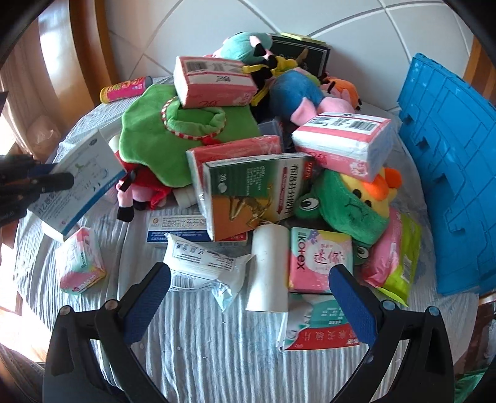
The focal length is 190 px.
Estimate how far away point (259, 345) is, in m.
0.187
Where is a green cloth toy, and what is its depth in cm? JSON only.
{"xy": [145, 142], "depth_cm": 21.2}
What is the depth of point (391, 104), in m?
0.538
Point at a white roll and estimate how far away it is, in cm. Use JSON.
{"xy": [267, 283], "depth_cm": 19.1}
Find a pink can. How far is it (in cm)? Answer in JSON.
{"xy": [130, 88], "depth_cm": 46.0}
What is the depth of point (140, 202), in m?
0.260
